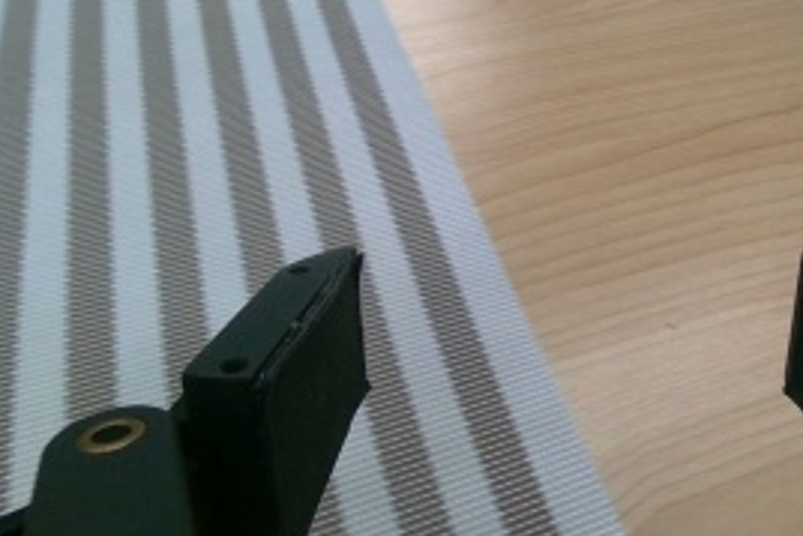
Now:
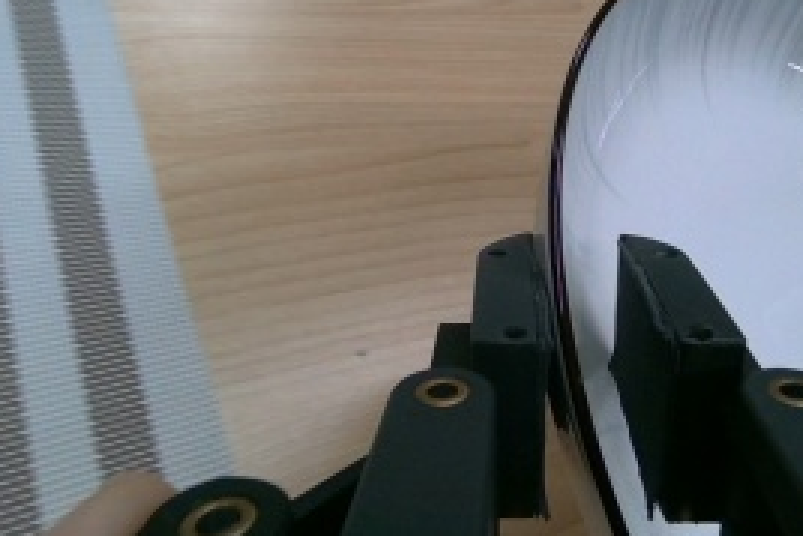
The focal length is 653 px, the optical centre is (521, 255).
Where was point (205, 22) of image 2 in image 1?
[481, 51]
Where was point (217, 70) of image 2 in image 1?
[498, 89]
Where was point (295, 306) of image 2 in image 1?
[604, 287]
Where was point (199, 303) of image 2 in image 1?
[522, 290]
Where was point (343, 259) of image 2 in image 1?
[638, 239]
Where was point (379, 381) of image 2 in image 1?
[695, 351]
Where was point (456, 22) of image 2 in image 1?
[701, 4]
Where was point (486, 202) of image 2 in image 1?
[768, 170]
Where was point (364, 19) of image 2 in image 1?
[614, 20]
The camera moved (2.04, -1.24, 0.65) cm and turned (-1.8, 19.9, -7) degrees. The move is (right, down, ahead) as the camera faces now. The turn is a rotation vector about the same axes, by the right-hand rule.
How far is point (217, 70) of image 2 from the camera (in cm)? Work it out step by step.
In image 1: (498, 89)
Lens distortion: small
With the camera's turn undone = (498, 89) rotated by (1.8, -19.9, 7) degrees = (282, 38)
Shift in x = 282 - 217 = 65 px
Pixels from centre = 282 - 521 = -239 px
Depth = (focal length * move right - pixels from centre * move ahead) / shift = (653 * 2.04 - (-239) * 0.65) / 65 = (1332.12 - (-155.35)) / 65 = 1487.47 / 65 = 22.9 cm
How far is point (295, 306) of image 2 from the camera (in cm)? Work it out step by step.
In image 1: (604, 287)
Lens distortion: small
With the camera's turn undone = (604, 287) rotated by (1.8, -19.9, 7) degrees = (372, 263)
Shift in x = 372 - 295 = 77 px
Pixels from centre = 372 - 521 = -149 px
Depth = (focal length * move right - pixels from centre * move ahead) / shift = (653 * 2.04 - (-149) * 0.65) / 77 = (1332.12 - (-96.85)) / 77 = 1428.97 / 77 = 18.6 cm
